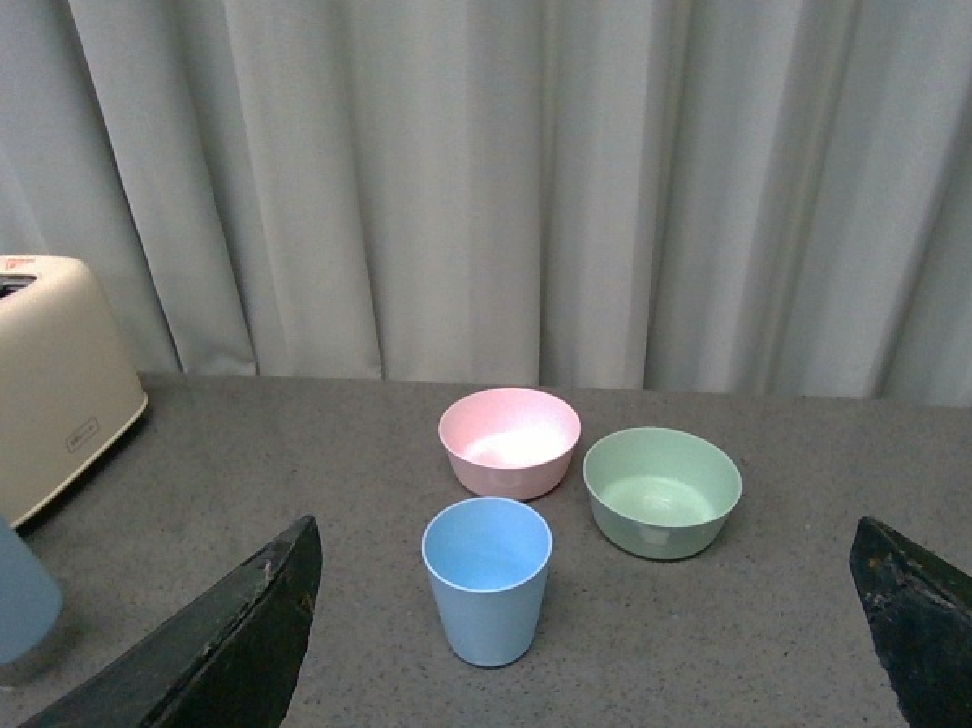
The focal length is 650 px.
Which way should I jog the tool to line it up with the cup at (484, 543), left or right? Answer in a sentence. Relative to my fingers, the cup at (484, 543) is on my left.
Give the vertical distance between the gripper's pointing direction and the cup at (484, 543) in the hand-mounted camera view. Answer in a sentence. From the hand camera's perspective, the cup at (484, 543) is offset from the gripper centerline by 9.1 in down.
